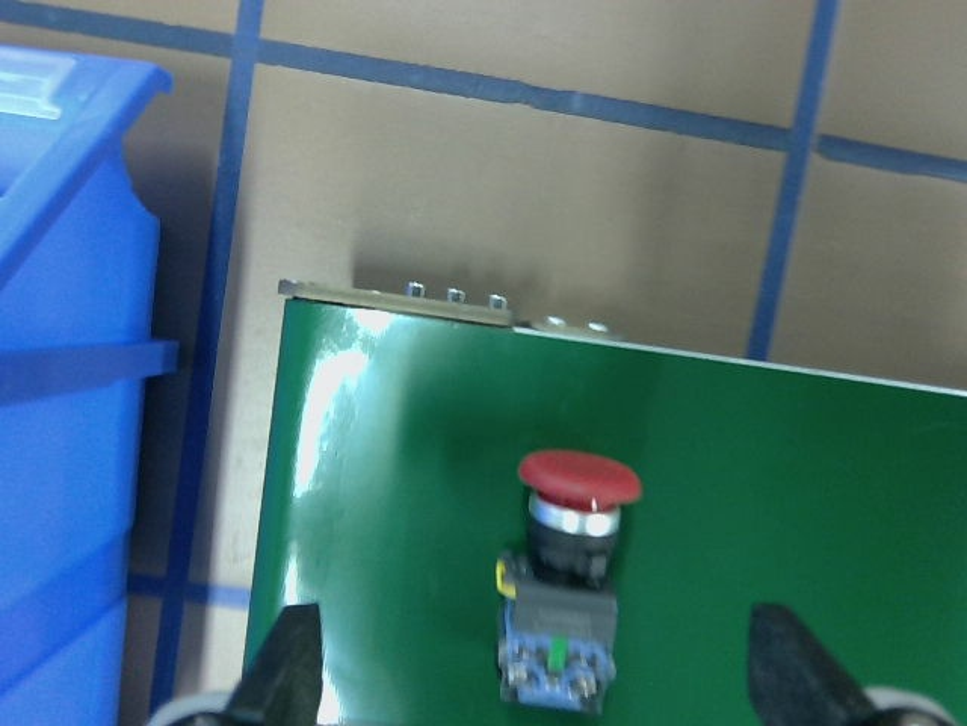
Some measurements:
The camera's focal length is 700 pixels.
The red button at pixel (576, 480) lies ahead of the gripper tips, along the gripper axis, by 7 cm.
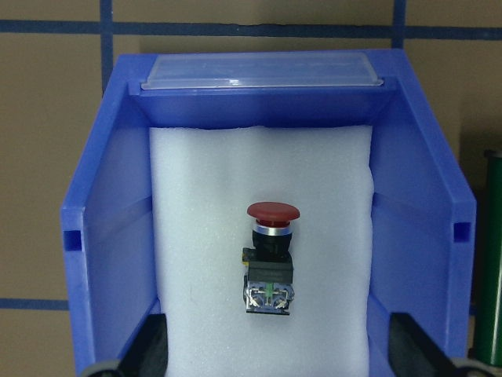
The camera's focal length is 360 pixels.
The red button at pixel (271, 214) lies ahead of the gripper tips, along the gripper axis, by 10 cm.
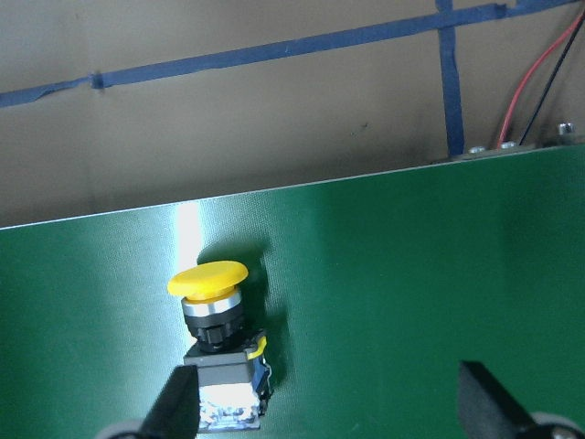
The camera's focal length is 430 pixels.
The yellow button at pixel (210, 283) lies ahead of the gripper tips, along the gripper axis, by 5 cm.
